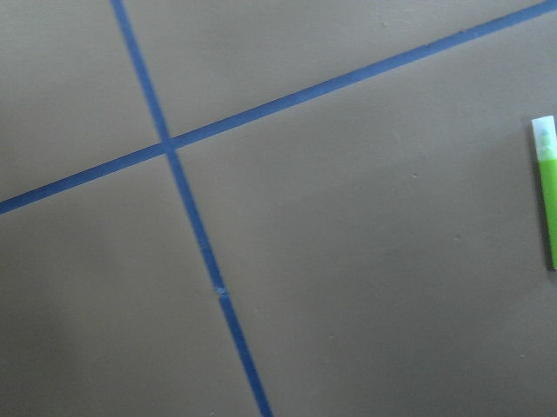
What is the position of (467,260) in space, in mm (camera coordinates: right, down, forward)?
(163, 43, 349)

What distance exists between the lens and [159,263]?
352 millimetres

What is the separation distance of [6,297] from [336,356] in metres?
0.294

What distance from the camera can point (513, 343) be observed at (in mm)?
352

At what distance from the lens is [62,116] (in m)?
0.348

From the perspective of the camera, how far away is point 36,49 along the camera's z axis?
34.6 cm

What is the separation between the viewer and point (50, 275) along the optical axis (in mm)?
353

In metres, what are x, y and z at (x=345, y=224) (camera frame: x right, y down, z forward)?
(0.057, 0.012, 0.349)

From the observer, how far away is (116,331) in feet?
1.163

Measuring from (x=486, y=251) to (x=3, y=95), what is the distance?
17.24 inches

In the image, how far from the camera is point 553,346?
35.2 centimetres

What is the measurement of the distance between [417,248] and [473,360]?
110 mm

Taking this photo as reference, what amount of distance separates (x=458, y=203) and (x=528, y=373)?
0.162 meters

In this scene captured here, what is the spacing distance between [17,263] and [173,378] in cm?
16.9

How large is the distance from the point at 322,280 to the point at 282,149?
0.118 metres

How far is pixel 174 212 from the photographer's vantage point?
1.149 feet

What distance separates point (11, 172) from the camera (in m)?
0.350

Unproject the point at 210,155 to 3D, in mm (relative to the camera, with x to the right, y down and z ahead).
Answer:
(-59, -48, 348)
